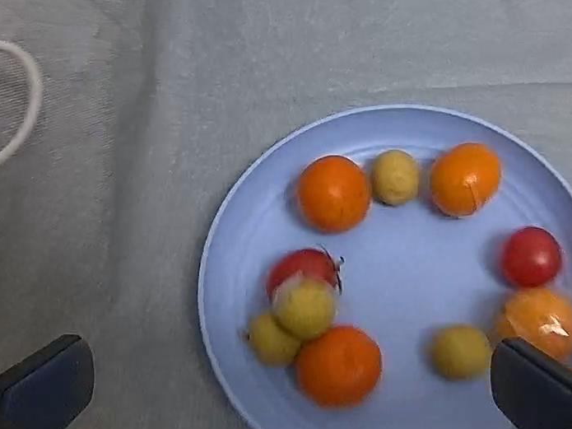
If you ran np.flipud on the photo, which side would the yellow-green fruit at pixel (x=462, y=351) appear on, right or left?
Right
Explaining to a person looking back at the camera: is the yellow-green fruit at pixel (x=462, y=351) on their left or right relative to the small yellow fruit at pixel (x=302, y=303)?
Left
